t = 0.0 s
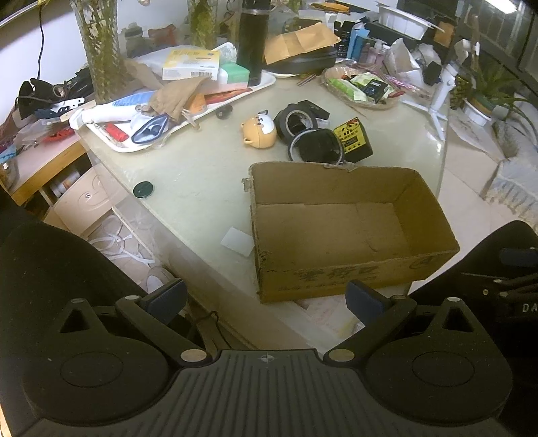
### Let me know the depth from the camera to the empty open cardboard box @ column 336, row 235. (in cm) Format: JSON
{"result_cm": 31.3}

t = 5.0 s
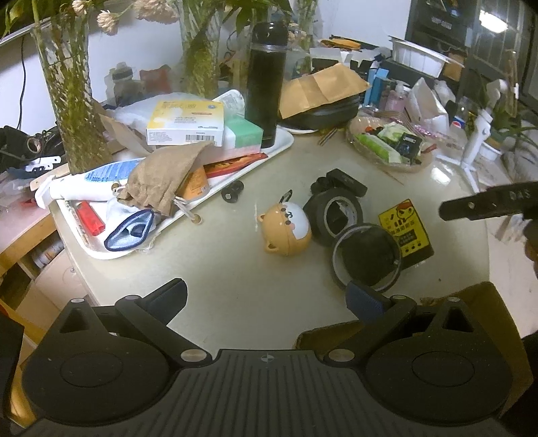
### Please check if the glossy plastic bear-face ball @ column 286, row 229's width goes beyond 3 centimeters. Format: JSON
{"result": true}

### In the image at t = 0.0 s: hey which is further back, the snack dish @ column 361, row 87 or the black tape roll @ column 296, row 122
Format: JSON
{"result": "snack dish"}

